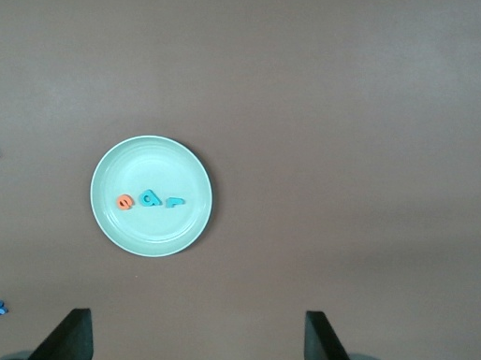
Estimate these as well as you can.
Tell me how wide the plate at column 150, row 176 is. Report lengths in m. 0.199 metres.
